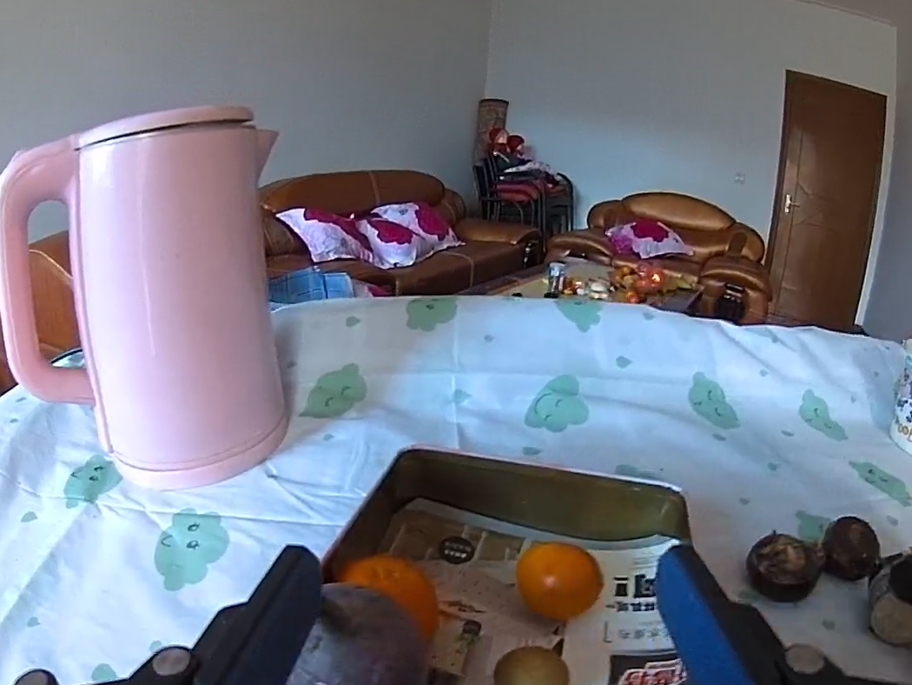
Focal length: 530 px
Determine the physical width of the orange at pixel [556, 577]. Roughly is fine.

0.04 meters

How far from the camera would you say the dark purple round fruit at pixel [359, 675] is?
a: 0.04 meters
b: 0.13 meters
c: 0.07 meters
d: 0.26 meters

b: 0.13 meters

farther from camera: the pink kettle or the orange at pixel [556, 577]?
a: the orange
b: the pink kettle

b: the pink kettle

